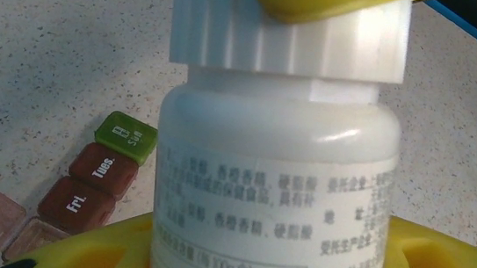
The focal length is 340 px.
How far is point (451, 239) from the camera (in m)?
0.071
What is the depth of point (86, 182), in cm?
22.3
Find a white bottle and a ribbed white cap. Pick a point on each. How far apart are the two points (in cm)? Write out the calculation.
White bottle: at (279, 142), depth ~ 4.9 cm
Ribbed white cap: at (222, 30), depth ~ 5.3 cm
Difference in the image plane ~ 1.9 cm
Depth difference = 5.3 - 4.9 = 0.4 cm
Total distance = sqrt(difference in the image plane**2 + depth difference**2) = sqrt(1.9**2 + 0.4**2) = 1.9 cm
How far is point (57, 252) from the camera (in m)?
0.067
